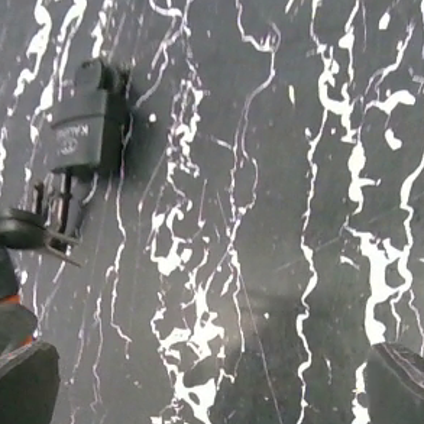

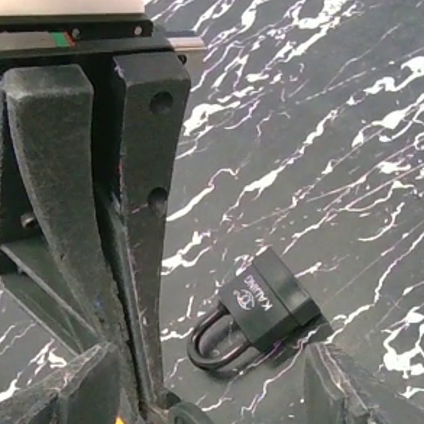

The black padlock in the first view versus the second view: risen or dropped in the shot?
risen
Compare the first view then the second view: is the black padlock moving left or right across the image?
right
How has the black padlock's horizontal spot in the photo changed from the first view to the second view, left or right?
right
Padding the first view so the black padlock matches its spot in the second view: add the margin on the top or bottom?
top
